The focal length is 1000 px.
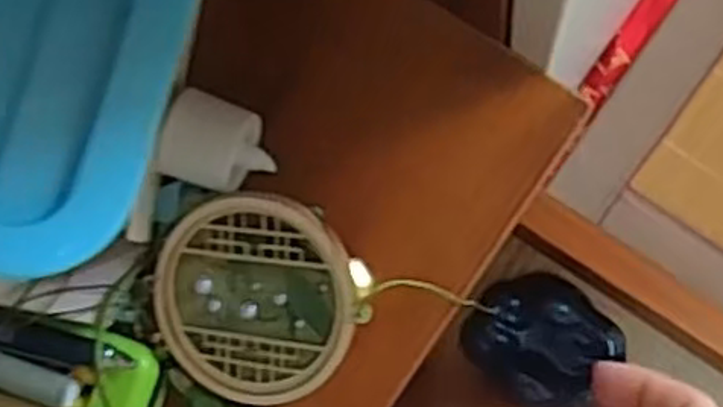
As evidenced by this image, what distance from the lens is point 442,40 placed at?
0.399 meters

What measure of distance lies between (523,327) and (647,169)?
0.206 meters

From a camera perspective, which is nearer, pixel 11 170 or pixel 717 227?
pixel 11 170

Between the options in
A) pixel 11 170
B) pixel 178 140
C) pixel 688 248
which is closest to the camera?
pixel 11 170

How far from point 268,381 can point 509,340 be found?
19.0 centimetres

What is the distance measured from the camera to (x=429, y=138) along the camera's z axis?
401 mm

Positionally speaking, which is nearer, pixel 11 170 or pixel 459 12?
pixel 11 170

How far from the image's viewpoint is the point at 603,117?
0.697 meters

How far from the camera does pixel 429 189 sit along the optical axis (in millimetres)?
401

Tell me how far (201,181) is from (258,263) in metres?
0.038

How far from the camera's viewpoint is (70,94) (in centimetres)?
24.4

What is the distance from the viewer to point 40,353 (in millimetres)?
390

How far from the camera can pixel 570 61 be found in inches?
26.92

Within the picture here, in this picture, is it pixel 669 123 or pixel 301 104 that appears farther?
pixel 669 123

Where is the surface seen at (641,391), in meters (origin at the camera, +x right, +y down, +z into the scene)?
(0.109, 0.073, 0.390)

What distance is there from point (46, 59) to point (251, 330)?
171mm

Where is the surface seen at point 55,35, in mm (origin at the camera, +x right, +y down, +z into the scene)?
(-74, -41, 244)

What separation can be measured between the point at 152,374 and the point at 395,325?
0.098 metres

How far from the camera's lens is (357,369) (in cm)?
39.7

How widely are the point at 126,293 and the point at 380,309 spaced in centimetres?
10.0

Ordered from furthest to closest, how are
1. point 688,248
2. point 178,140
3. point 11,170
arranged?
1. point 688,248
2. point 178,140
3. point 11,170

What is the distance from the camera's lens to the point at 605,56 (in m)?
0.693

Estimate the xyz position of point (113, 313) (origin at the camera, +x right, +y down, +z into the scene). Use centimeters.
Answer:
(-9.4, 4.2, 38.1)
